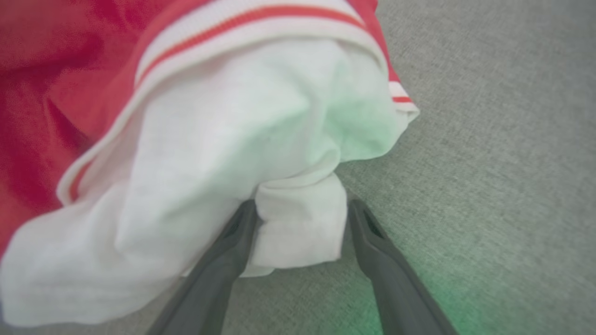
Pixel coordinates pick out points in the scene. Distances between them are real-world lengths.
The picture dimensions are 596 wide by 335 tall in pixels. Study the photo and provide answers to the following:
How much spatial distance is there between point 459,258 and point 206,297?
0.092 meters

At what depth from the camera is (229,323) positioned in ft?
0.297

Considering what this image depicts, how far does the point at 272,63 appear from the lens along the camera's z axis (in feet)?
0.204

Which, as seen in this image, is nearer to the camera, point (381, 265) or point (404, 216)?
point (381, 265)

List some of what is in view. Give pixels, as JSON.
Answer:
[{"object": "white sleeve", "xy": [261, 139]}]

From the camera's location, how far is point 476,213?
3.65 inches

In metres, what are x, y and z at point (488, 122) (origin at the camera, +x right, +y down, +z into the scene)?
(0.089, -0.020, 0.105)

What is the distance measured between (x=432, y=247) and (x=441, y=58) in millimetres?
95

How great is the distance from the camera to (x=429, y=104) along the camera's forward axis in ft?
0.360

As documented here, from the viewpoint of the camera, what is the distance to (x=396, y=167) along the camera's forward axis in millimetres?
101

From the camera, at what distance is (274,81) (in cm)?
6.3

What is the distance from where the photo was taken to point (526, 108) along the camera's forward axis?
10.6 centimetres

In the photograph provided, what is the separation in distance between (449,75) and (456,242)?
0.266ft

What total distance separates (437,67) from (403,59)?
17 millimetres

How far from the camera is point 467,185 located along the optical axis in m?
0.097

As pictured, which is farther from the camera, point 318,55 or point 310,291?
point 310,291

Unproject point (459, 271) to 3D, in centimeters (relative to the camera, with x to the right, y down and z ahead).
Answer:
(6.2, 4.0, 8.7)
